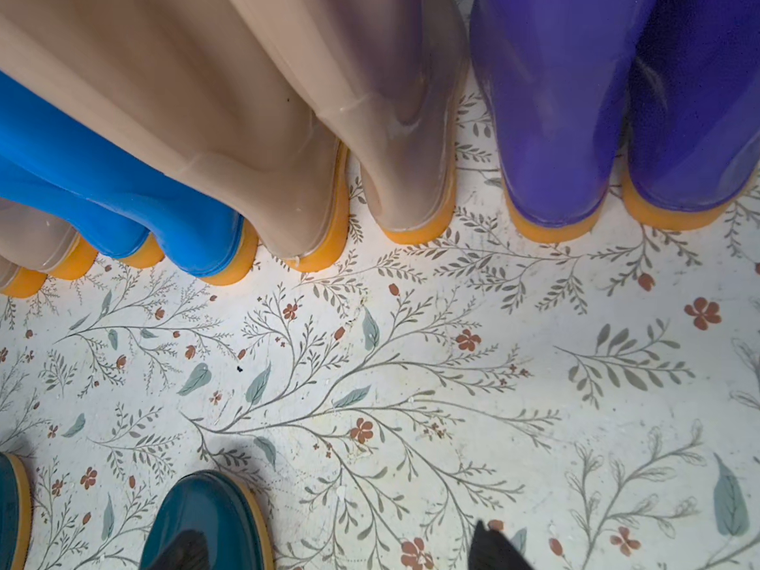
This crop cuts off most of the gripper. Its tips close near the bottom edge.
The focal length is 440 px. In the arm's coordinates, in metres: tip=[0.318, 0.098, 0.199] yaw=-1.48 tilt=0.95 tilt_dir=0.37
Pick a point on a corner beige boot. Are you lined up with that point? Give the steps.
Corner beige boot: pixel (357, 25)
Spot straight below the gripper: (463, 537)
Gap right in the picture ≈ 0.002 m
Gap up in the picture ≈ 0.166 m
Picture right, in the arm's axes = (cos(yaw), sin(yaw)) = (cos(-1.48), sin(-1.48)) = (0.091, -0.996)
Picture up, in the arm's axes = (-sin(yaw), cos(yaw)) = (0.996, 0.091)
Move = gap right * picture right + gap up * picture up = 0.002 * (0.091, -0.996) + 0.166 * (0.996, 0.091) = (0.166, 0.013) m
New position = tip + move = (0.318, 0.098) + (0.166, 0.013) = (0.484, 0.111) m
Distance to move = sqrt(0.166^2 + 0.013^2) = 0.167 m
Lined up (within 0.02 m)? 0.167 >= 0.02, so no
